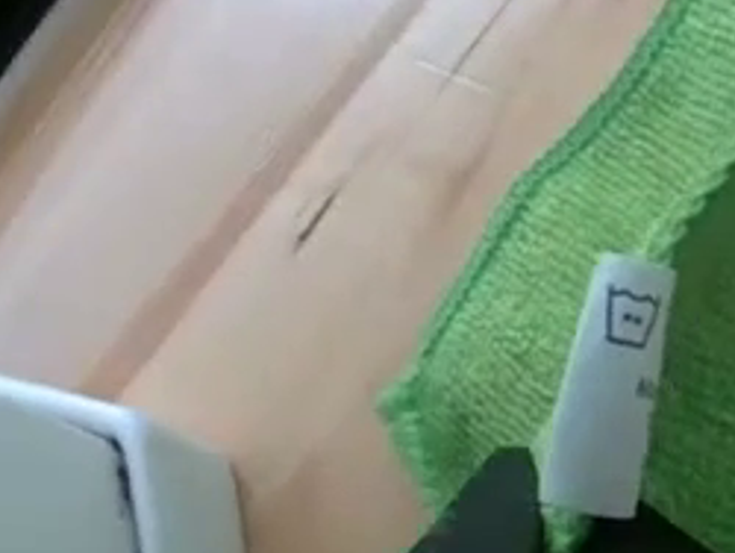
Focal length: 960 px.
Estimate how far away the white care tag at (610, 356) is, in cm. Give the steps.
True span ~ 2.6 cm
Endpoints: (579, 512), (630, 258)
Span in the image = sqrt((630 - 579)**2 + (512 - 258)**2) = 259 px
Distance from the camera = focal length * true span / span in the image = 960 * 2.6 / 259 = 9.6 cm
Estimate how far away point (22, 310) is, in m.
0.207
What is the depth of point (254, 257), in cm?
18.2
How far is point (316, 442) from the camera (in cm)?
16.7
